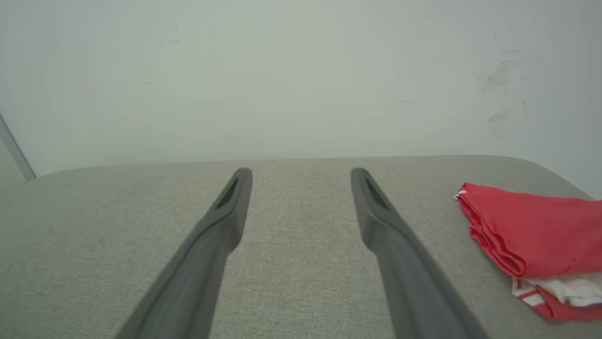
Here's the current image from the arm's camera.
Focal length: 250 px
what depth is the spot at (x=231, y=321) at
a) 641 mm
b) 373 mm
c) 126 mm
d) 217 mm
d)
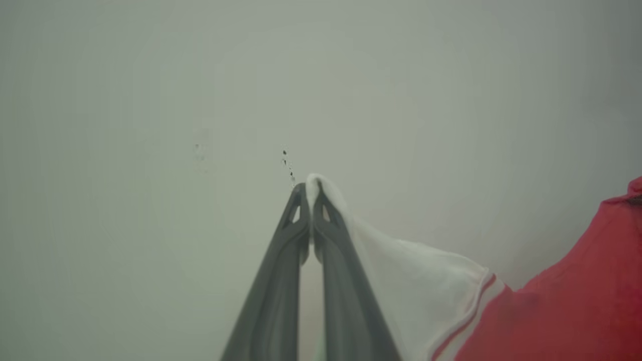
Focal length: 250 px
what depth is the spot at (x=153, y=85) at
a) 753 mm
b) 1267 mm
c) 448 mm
c)
